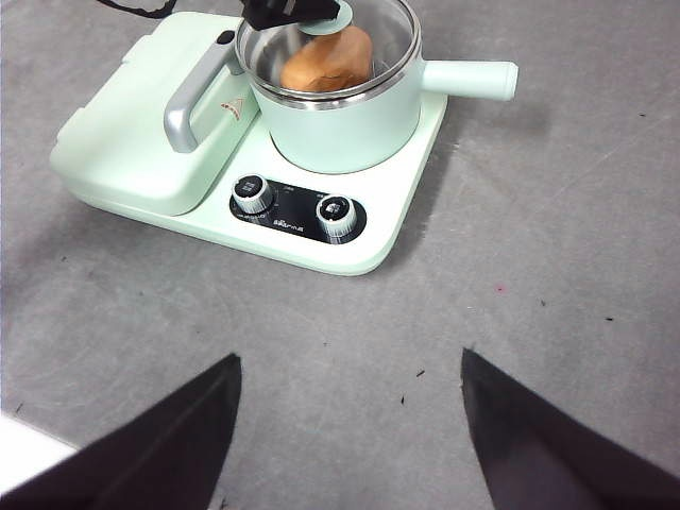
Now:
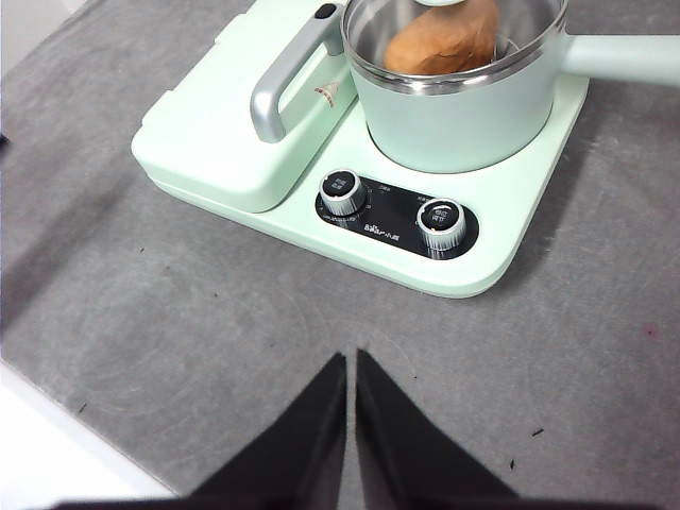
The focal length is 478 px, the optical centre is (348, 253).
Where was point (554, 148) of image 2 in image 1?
[422, 149]
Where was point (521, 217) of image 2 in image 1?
[398, 206]
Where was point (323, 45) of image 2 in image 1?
[226, 66]
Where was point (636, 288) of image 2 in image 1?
[490, 256]
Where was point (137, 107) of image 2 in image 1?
[45, 123]
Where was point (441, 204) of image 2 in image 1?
[335, 199]
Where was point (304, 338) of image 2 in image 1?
[227, 322]
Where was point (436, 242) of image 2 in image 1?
[333, 230]
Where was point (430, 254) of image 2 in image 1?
[329, 240]
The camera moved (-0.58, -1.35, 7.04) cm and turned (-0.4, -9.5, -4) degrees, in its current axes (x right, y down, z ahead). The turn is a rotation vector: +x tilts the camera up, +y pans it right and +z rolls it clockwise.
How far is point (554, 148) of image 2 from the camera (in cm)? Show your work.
In image 1: (422, 149)
Lens distortion: small
Without the rotation = (422, 149) rotated by (0.4, 9.5, 4) degrees = (514, 150)
Parallax in x = 514 - 554 = -40 px
Pixels from centre = 514 - 348 = 166 px
Depth = (focal length * move right - pixels from centre * move ahead) / parallax = (478 * (-0.58) - 166 * 7.04) / (-40) = (-277.24 - 1168.64) / (-40) = -1445.88 / (-40) = 36.1 cm
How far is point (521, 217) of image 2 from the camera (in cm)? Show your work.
In image 1: (398, 206)
Lens distortion: small
Without the rotation = (398, 206) rotated by (0.4, 9.5, 4) degrees = (484, 208)
Parallax in x = 484 - 521 = -37 px
Pixels from centre = 484 - 348 = 136 px
Depth = (focal length * move right - pixels from centre * move ahead) / parallax = (478 * (-0.58) - 136 * 7.04) / (-37) = (-277.24 - 957.44) / (-37) = -1234.68 / (-37) = 33.4 cm
